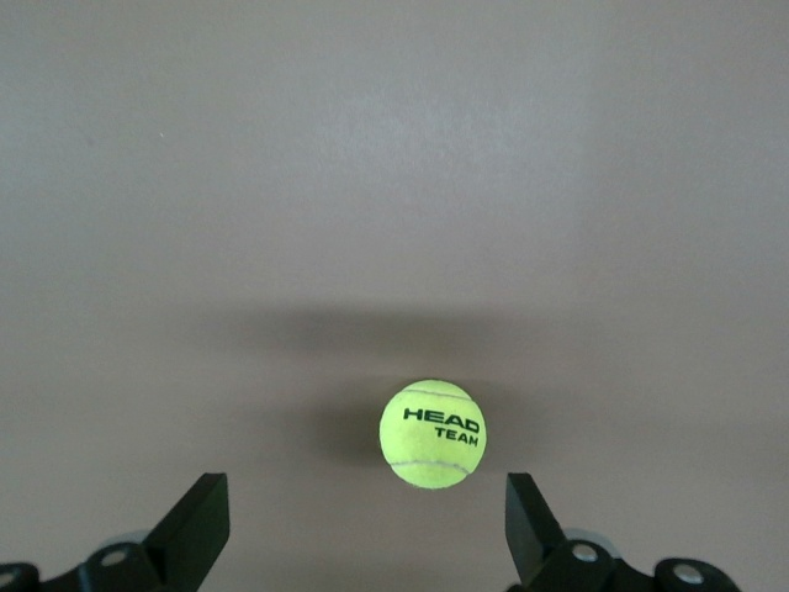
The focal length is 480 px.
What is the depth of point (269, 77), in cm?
29.4
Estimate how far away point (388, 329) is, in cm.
31.9
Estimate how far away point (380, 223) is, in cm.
30.8
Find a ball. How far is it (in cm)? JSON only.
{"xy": [432, 433], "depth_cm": 27.4}
